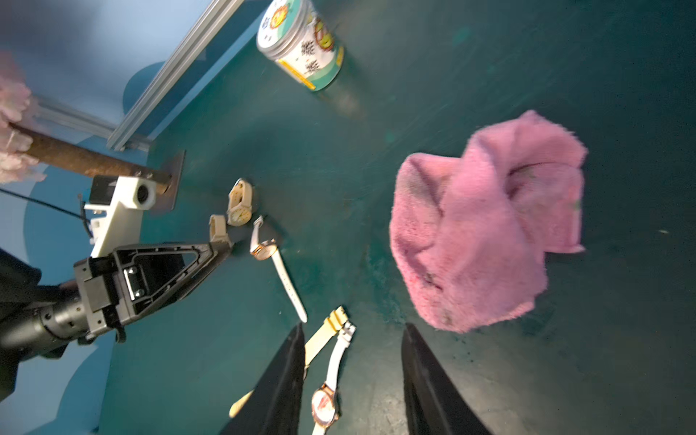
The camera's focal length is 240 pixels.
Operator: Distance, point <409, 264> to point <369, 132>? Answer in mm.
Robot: 169 mm
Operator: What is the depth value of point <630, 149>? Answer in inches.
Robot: 6.4 in
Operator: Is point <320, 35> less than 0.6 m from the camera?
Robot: yes
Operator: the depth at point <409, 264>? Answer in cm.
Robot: 17.5 cm
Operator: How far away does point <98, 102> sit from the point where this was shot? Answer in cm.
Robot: 67.4 cm
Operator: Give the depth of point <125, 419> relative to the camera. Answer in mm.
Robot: 479 mm
